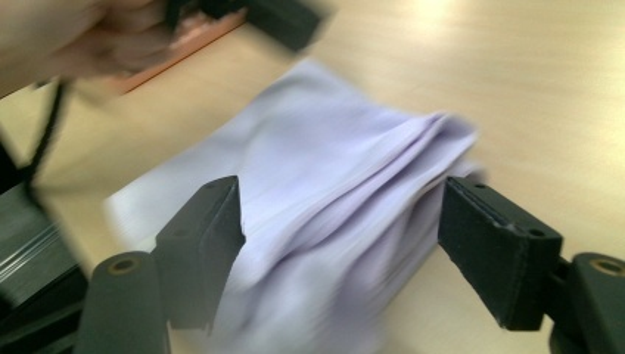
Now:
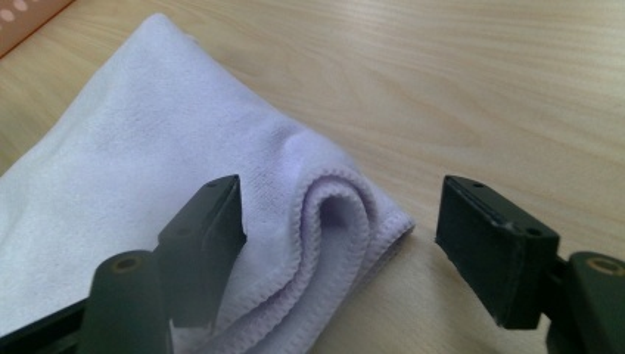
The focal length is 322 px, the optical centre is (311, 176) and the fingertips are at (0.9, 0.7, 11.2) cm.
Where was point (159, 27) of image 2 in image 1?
[311, 67]
